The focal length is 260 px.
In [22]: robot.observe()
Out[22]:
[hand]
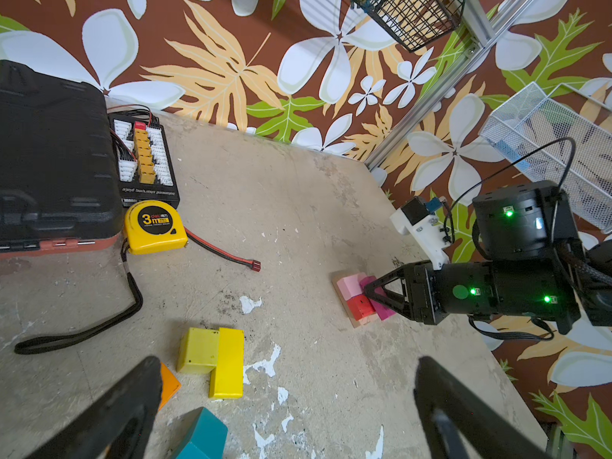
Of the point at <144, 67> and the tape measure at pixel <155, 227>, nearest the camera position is the tape measure at pixel <155, 227>.
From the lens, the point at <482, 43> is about 0.64 meters away.
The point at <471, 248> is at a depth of 0.69 meters.
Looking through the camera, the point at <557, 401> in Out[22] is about 0.59 meters away.
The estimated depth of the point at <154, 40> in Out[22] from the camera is 0.36 meters.
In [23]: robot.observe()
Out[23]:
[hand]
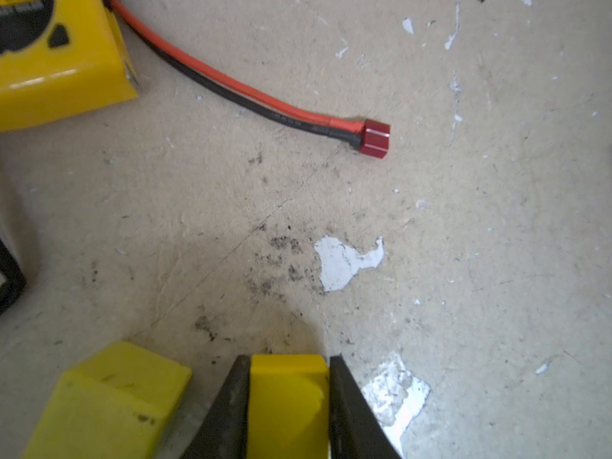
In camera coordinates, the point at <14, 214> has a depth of 0.09 meters.
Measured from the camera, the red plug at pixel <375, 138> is 0.11 meters away.
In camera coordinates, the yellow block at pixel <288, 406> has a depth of 0.08 meters.
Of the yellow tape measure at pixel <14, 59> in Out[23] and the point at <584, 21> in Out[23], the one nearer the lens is the yellow tape measure at pixel <14, 59> in Out[23].
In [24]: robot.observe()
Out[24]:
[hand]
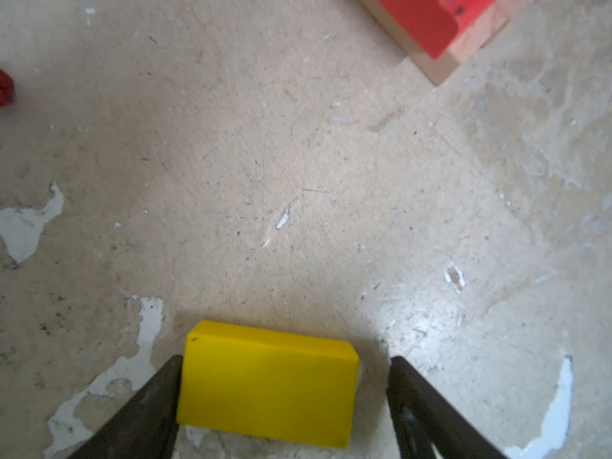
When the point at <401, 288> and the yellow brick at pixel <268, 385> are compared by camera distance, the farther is the point at <401, 288>.
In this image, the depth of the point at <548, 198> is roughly 0.11 meters.
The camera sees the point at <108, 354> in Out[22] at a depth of 0.21 meters.
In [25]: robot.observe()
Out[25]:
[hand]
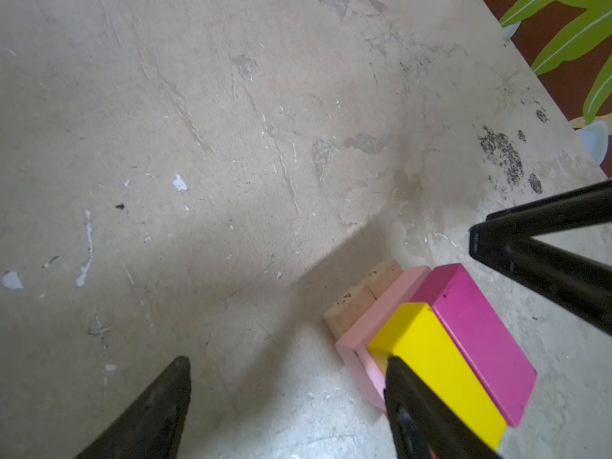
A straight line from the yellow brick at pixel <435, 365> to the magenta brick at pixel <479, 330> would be 0.03 meters long.
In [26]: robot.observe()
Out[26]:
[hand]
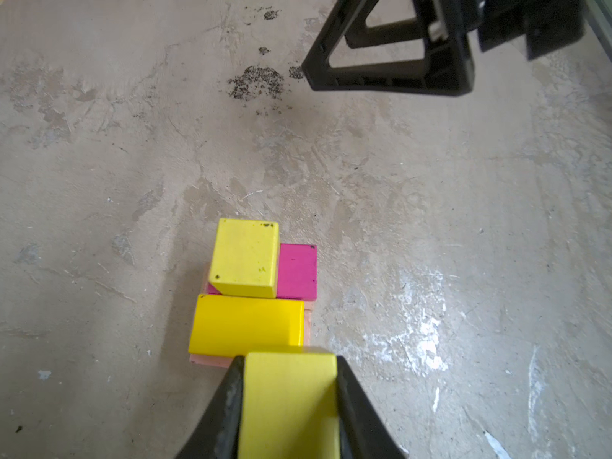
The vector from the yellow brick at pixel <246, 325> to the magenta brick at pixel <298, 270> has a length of 0.04 meters.
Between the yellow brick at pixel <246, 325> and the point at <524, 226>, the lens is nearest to the yellow brick at pixel <246, 325>.
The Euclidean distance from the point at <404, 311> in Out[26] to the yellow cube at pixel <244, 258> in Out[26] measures 0.12 meters.
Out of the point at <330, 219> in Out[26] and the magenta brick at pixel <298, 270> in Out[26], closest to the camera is the magenta brick at pixel <298, 270> in Out[26].
